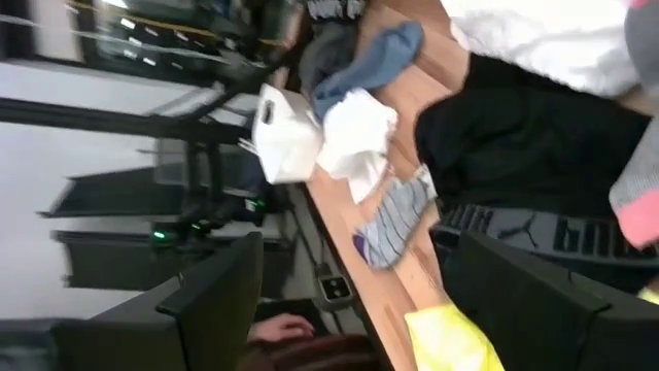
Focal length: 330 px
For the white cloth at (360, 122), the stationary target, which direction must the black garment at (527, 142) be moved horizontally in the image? left
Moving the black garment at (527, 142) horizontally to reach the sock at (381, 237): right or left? left
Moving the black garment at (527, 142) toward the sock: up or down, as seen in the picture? down
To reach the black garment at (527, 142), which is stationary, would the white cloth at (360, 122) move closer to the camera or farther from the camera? closer
